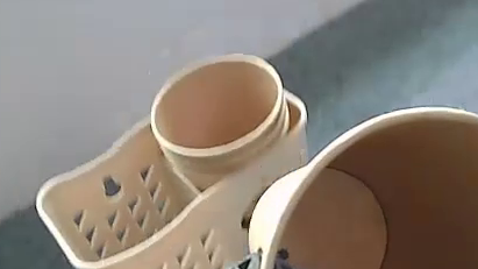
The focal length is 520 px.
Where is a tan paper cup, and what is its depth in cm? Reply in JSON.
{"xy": [219, 113], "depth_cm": 32.7}
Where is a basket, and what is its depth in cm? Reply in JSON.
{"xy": [132, 224], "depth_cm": 33.6}
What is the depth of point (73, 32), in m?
0.453
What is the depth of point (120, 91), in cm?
51.2
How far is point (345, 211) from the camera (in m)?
0.209
